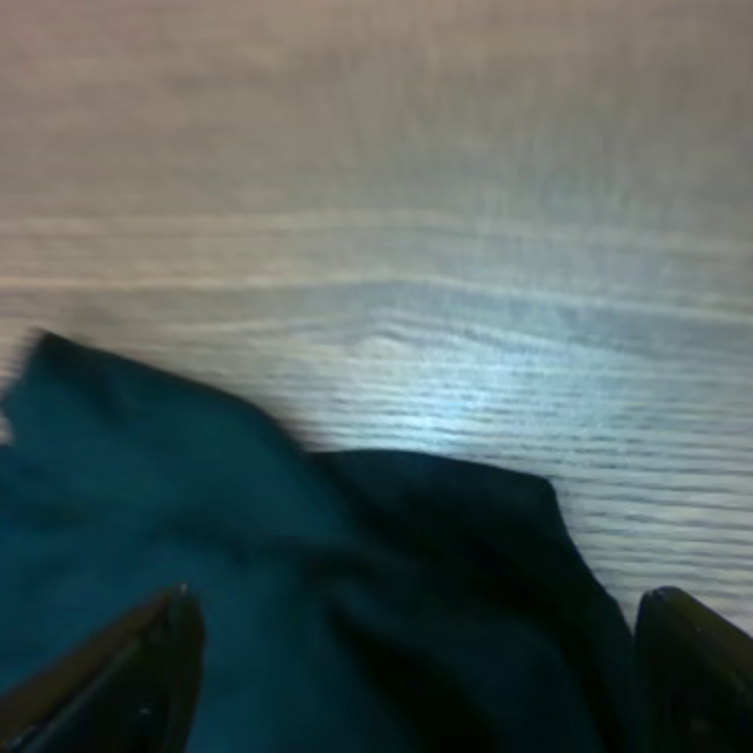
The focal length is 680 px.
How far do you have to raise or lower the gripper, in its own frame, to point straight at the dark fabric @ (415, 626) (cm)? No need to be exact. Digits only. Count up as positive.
-8
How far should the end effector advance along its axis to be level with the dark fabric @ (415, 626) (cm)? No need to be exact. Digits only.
8
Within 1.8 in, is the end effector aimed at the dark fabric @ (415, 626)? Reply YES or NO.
NO
